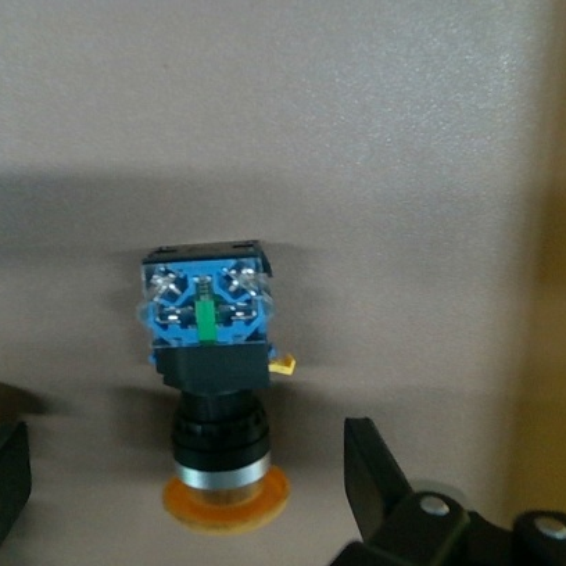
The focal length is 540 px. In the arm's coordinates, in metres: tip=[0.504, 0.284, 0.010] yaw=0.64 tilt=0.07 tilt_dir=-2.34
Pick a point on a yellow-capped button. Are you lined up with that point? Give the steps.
Yellow-capped button: pixel (208, 365)
Spot straight below the gripper: (186, 430)
Gap right in the image ≈ 0.008 m
Gap up in the image ≈ 0.025 m
Image right, in the arm's axes = (cos(yaw), sin(yaw)) = (cos(0.64), sin(0.64)) = (0.802, 0.597)
Image up, in the arm's axes = (-sin(yaw), cos(yaw)) = (-0.597, 0.802)
Move = gap right × image right + gap up × image up = 0.008 × (0.802, 0.597) + 0.025 × (-0.597, 0.802) = (-0.009, 0.025) m
Goal = tip + move = (0.504, 0.284) + (-0.009, 0.025) = (0.495, 0.309) m
Length of the move = √((-0.009)² + 0.025²) = 0.027 m
Lined up (within 0.02 m)? 0.027 ≥ 0.02, so no
